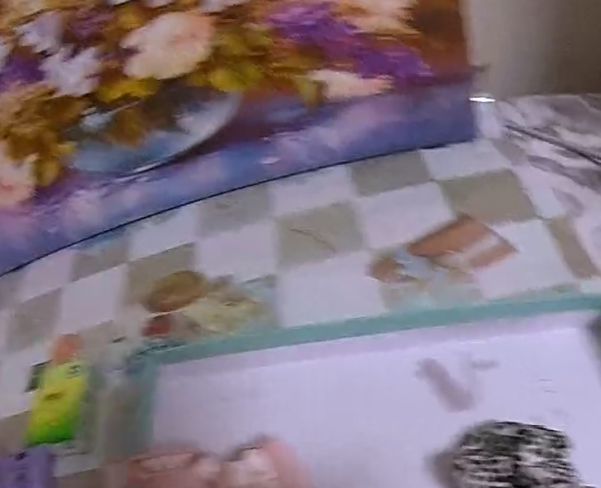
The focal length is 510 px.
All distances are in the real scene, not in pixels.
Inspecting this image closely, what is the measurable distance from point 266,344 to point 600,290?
223 millimetres

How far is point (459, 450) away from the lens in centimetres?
24.5

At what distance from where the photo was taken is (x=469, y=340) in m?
0.292

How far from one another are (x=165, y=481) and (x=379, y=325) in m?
0.149

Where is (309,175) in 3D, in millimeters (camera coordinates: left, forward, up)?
(-6, 451, 61)

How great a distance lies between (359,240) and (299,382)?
0.406 ft

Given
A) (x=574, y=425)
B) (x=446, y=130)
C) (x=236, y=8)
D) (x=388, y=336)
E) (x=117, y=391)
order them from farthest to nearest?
(x=446, y=130)
(x=236, y=8)
(x=117, y=391)
(x=388, y=336)
(x=574, y=425)

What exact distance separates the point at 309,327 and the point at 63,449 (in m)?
0.185

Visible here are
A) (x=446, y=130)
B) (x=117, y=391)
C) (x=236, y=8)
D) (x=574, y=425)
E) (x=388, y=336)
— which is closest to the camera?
(x=574, y=425)

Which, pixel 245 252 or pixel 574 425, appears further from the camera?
pixel 245 252

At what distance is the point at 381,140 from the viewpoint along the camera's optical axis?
443mm

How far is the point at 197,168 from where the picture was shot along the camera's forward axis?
0.452 meters

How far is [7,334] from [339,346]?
0.323m

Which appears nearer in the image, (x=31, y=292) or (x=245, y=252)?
(x=245, y=252)

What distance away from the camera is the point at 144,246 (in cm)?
44.0

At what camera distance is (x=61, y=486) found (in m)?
0.292

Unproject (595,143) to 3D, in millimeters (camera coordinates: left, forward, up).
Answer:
(-264, 414, 108)

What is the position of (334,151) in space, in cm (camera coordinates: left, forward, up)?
(-2.8, 44.8, 8.3)

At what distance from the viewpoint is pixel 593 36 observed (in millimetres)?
467

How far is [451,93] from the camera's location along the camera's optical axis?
0.423 meters

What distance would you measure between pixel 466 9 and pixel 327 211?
212 millimetres

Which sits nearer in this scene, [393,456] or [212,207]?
[393,456]

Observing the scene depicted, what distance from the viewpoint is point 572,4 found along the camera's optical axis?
448 mm
